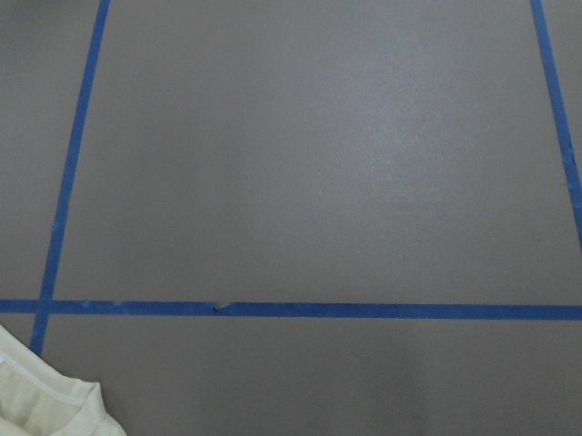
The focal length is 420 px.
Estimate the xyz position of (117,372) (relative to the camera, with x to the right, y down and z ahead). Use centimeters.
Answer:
(-12.0, 10.8, 28.9)

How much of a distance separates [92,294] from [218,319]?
0.096 m

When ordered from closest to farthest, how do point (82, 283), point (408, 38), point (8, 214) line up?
1. point (82, 283)
2. point (8, 214)
3. point (408, 38)

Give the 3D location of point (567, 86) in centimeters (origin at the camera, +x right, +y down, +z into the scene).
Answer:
(22.8, -10.8, 34.7)

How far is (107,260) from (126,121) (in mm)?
120

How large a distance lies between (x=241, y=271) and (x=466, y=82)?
9.56 inches

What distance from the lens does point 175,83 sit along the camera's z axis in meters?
0.366

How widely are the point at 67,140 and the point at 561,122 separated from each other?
0.404 meters

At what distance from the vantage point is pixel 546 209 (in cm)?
31.3

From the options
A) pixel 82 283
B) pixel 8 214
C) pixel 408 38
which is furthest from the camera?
pixel 408 38

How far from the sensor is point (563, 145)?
1.081 ft

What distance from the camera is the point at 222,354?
290 millimetres

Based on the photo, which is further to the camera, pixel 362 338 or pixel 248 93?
pixel 248 93

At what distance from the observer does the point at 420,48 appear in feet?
1.199

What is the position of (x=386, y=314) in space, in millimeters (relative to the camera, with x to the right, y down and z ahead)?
(66, 69, 294)

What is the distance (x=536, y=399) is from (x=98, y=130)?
38.3 cm

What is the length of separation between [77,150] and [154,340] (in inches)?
6.77

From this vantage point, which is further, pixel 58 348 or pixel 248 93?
pixel 248 93

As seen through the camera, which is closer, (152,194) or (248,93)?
(152,194)

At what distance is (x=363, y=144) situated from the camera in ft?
1.108

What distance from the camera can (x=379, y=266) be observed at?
305 mm

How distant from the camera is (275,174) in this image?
333 mm

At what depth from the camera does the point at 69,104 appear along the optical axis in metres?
0.363
